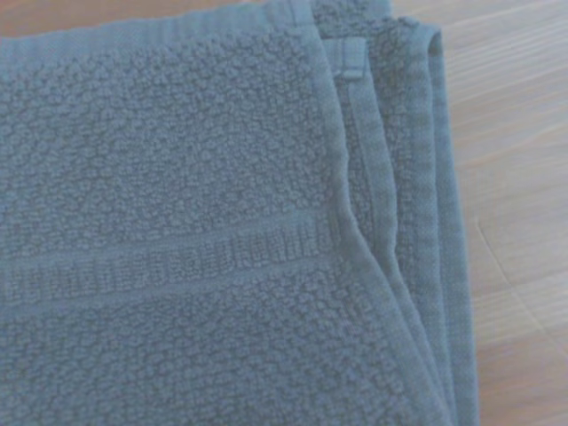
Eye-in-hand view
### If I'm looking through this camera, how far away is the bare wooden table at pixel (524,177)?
Approximately 200 millimeters.

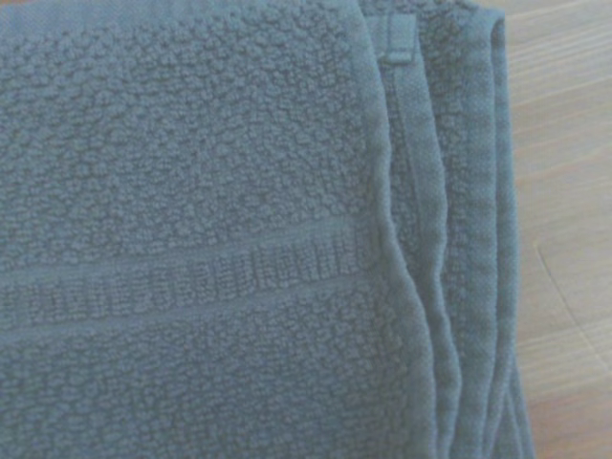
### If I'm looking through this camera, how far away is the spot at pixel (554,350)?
Approximately 178 millimeters.

